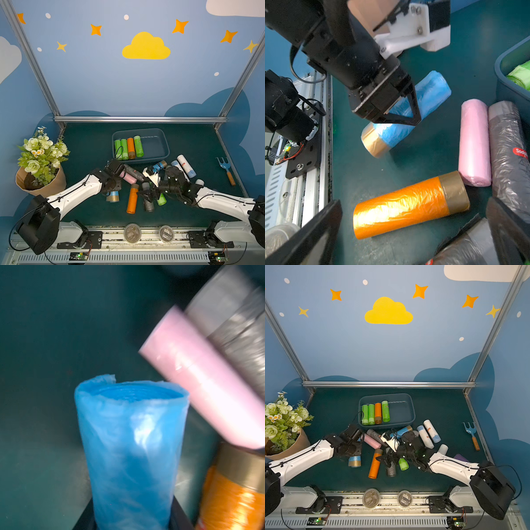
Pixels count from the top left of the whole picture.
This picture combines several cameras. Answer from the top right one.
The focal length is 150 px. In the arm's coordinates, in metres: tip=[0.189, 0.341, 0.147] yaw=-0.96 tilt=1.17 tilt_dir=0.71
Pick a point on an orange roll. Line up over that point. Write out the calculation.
Orange roll: at (402, 206)
Where the gripper would land: (433, 237)
Gap right in the picture ≈ -0.034 m
Gap up in the picture ≈ 0.027 m
Picture right, in the arm's axes = (cos(yaw), sin(yaw)) = (cos(-0.96), sin(-0.96)) = (0.574, -0.819)
Picture up, in the arm's axes = (-sin(yaw), cos(yaw)) = (0.819, 0.574)
Move = gap right × picture right + gap up × picture up = -0.034 × (0.574, -0.819) + 0.027 × (0.819, 0.574) = (0.003, 0.043) m
New position = tip + move = (0.189, 0.341) + (0.003, 0.043) = (0.192, 0.384) m
Length of the move = √(0.003² + 0.043²) = 0.043 m
Lined up already (within 0.02 m)? 0.043 ≥ 0.02, so no
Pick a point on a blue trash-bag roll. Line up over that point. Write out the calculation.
Blue trash-bag roll: at (427, 91)
Where the gripper would land: (433, 237)
Gap right in the picture ≈ 0.015 m, ignoring height (the point only appears left of the landing spot because of the viewpoint)
Gap up in the picture ≈ 0.157 m
Picture right, in the arm's axes = (cos(yaw), sin(yaw)) = (cos(-0.96), sin(-0.96)) = (0.574, -0.819)
Picture up, in the arm's axes = (-sin(yaw), cos(yaw)) = (0.819, 0.574)
Move = gap right × picture right + gap up × picture up = 0.015 × (0.574, -0.819) + 0.157 × (0.819, 0.574) = (0.137, 0.078) m
New position = tip + move = (0.189, 0.341) + (0.137, 0.078) = (0.326, 0.419) m
Length of the move = √(0.137² + 0.078²) = 0.158 m
Lined up already (within 0.02 m)? 0.158 ≥ 0.02, so no
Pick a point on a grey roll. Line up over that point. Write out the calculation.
Grey roll: at (510, 149)
Where the gripper would land: (433, 237)
Gap right in the picture ≈ 0.111 m
Gap up in the picture ≈ 0.083 m
Picture right, in the arm's axes = (cos(yaw), sin(yaw)) = (cos(-0.96), sin(-0.96)) = (0.574, -0.819)
Picture up, in the arm's axes = (-sin(yaw), cos(yaw)) = (0.819, 0.574)
Move = gap right × picture right + gap up × picture up = 0.111 × (0.574, -0.819) + 0.083 × (0.819, 0.574) = (0.132, -0.043) m
New position = tip + move = (0.189, 0.341) + (0.132, -0.043) = (0.321, 0.298) m
Length of the move = √(0.132² + (-0.043)²) = 0.139 m
Lined up already (within 0.02 m)? 0.139 ≥ 0.02, so no
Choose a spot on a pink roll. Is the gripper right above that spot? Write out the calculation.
Pink roll: at (475, 142)
Where the gripper would land: (433, 237)
Gap right in the picture ≈ 0.074 m
Gap up in the picture ≈ 0.104 m
Picture right, in the arm's axes = (cos(yaw), sin(yaw)) = (cos(-0.96), sin(-0.96)) = (0.574, -0.819)
Picture up, in the arm's axes = (-sin(yaw), cos(yaw)) = (0.819, 0.574)
Move = gap right × picture right + gap up × picture up = 0.074 × (0.574, -0.819) + 0.104 × (0.819, 0.574) = (0.128, -0.001) m
New position = tip + move = (0.189, 0.341) + (0.128, -0.001) = (0.317, 0.340) m
Length of the move = √(0.128² + (-0.001)²) = 0.128 m
Lined up (within 0.02 m)? 0.128 ≥ 0.02, so no
